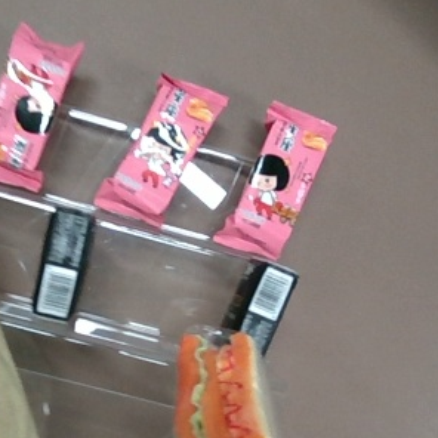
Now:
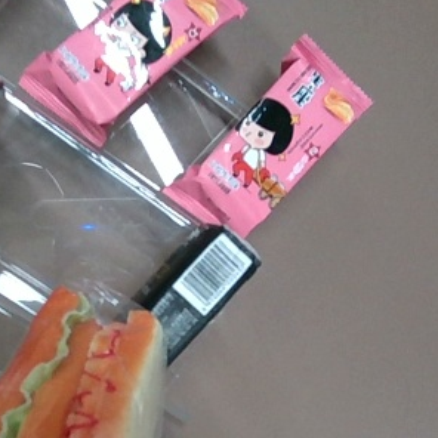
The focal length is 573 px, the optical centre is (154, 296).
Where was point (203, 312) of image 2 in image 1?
[273, 319]
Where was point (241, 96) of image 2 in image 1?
[242, 149]
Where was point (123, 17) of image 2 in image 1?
[150, 139]
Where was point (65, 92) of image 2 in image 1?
[129, 201]
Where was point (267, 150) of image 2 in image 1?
[275, 189]
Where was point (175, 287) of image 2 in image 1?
[250, 309]
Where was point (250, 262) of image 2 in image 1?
[292, 278]
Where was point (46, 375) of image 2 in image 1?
[201, 390]
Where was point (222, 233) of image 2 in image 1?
[268, 266]
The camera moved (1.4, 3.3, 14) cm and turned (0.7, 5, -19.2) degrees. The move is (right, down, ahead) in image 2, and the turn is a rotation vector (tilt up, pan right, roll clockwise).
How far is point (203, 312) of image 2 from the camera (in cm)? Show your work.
Same point in image 1: (273, 319)
Lens distortion: small
Corrected for the turn = (273, 319) rotated by (-0.7, -5, 19.2) degrees = (208, 355)
Shift in y = 355 − 312 = 43 px
Pixels from centre = 355 − 296 = 59 px
Depth = (focal length × move down − pixels from centre × move ahead) / shift = (573 × 3.3 − 59 × 14) / 43 = (1890.9 − 826) / 43 = 1064.9 / 43 = 24.8 cm
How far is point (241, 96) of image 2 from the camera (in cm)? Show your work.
Same point in image 1: (242, 149)
Lens distortion: small
Corrected for the turn = (242, 149) rotated by (-0.7, -5, 19.2) degrees = (234, 186)
Shift in y = 186 − 96 = 90 px
Pixels from centre = 186 − 296 = -110 px
Depth = (focal length × move down − pixels from centre × move ahead) / shift = (573 × 3.3 − (-110) × 14) / 90 = (1890.9 − (-1540)) / 90 = 3430.9 / 90 = 38.1 cm
